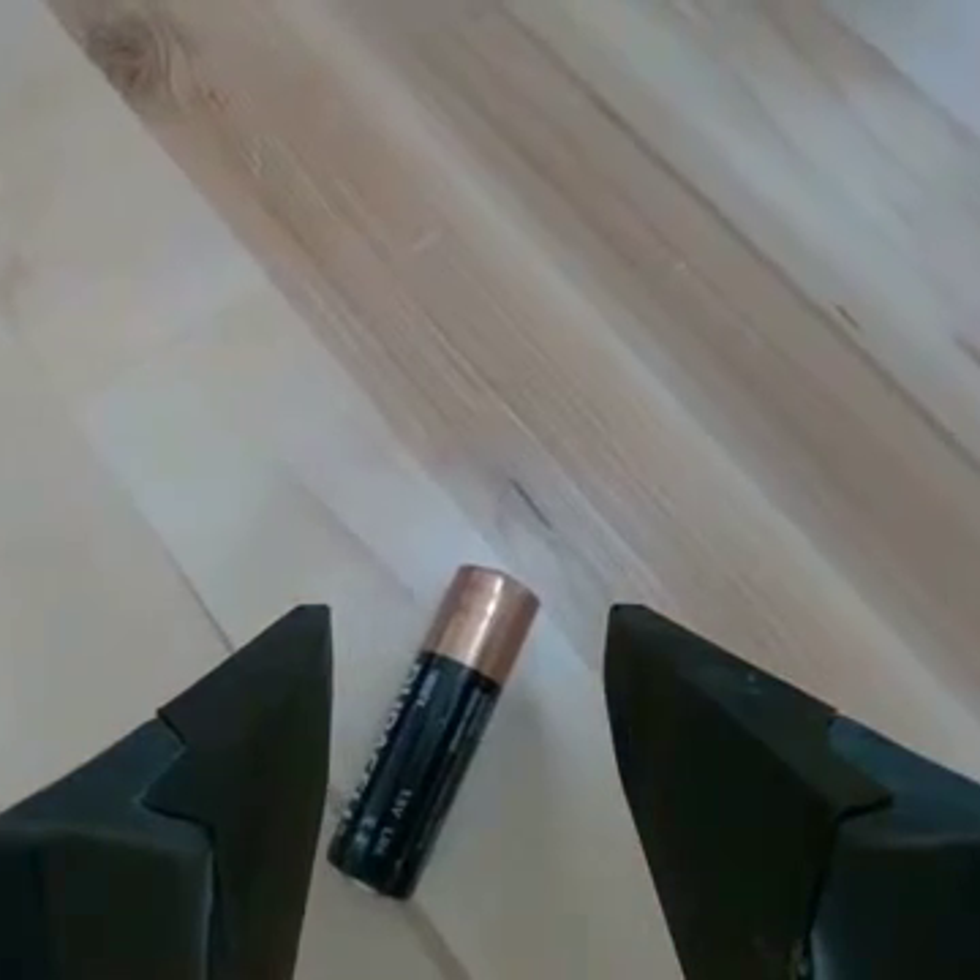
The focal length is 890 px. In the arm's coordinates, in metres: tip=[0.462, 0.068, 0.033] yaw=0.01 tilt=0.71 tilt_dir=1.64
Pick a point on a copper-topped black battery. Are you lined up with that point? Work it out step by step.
Copper-topped black battery: at (426, 733)
Where the gripper would land if lowered straight down: (461, 673)
Gap right in the image: about -0.005 m
Gap up in the image: about -0.009 m
Image right, in the arm's axes = (cos(yaw), sin(yaw)) = (cos(0.01), sin(0.01)) = (1.000, 0.010)
Image up, in the arm's axes = (-sin(yaw), cos(yaw)) = (-0.010, 1.000)
Move = gap right * image right + gap up * image up = -0.005 * (1.000, 0.010) + (-0.009) * (-0.010, 1.000) = (-0.005, -0.009) m
Target = tip + move = (0.462, 0.068) + (-0.005, -0.009) = (0.457, 0.059) m
Distance to move = sqrt((-0.005)^2 + (-0.009)^2) = 0.010 m
Lined up (within 0.02 m)? 0.010 < 0.02, so yes
